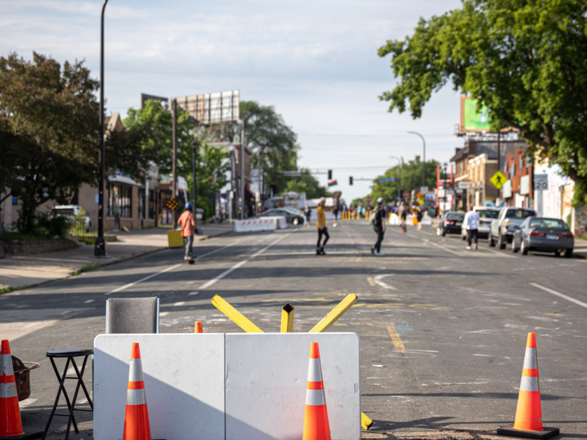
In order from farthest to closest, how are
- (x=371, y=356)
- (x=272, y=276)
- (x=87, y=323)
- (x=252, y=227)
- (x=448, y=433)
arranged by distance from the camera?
(x=252, y=227), (x=272, y=276), (x=87, y=323), (x=371, y=356), (x=448, y=433)

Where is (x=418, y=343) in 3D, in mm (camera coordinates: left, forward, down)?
(-1640, 9888, 1623)

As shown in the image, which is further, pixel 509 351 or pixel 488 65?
pixel 488 65

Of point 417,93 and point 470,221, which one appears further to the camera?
point 417,93

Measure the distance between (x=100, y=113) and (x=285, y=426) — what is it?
913 inches

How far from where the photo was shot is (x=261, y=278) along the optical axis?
18672mm

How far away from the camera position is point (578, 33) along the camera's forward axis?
111 ft

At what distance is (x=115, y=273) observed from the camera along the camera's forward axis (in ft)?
70.9

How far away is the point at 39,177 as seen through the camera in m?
29.6

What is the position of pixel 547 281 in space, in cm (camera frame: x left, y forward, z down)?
(-620, 1835, 149)

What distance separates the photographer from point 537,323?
460 inches

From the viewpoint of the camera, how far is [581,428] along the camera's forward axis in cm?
609

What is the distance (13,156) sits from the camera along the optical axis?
88.7ft

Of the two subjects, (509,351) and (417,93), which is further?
(417,93)

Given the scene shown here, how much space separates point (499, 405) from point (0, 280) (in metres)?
15.5

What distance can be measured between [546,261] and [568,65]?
13.6 m

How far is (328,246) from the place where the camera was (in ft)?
108

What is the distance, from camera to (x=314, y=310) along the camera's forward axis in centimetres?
1265

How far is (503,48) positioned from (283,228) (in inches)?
1119

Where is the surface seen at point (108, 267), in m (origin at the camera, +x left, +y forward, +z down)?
(5.96, 24.25, 1.53)

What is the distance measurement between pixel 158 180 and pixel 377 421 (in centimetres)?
6002

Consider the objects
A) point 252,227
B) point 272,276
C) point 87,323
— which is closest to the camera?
point 87,323

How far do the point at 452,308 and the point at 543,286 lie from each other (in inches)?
186
